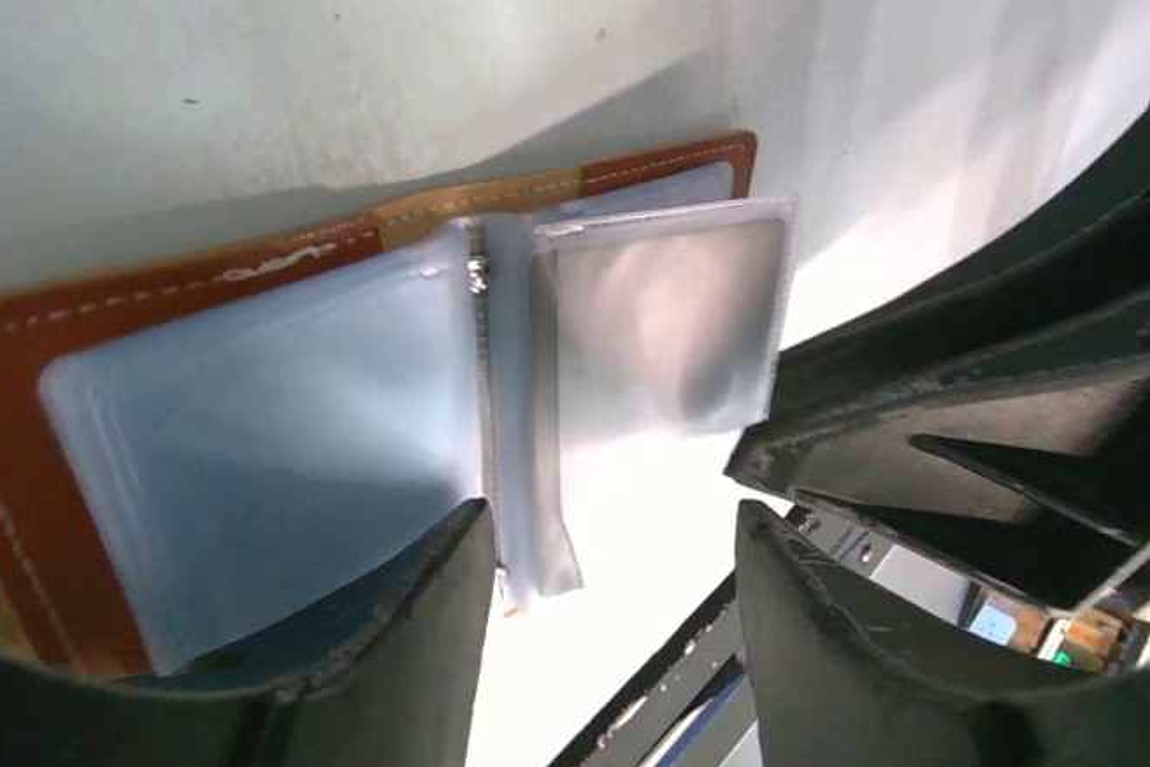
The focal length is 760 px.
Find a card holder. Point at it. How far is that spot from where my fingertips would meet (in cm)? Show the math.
Where the fingertips would meet: at (612, 514), depth ≈ 14.9 cm
Card holder: at (292, 422), depth ≈ 11.3 cm
Forward = object depth − fingertip depth = 11.3 − 14.9 = -3.6 cm
Right of the fingertips ≈ -4.8 cm
Down from the fingertips ≈ -1.8 cm
Straight-line distance = √(forward² + right² + down²) = √((-3.6)² + (-4.8)² + (-1.8)²) = 6.3 cm
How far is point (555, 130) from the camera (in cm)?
13.7
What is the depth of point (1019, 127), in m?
0.330
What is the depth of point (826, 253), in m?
0.239
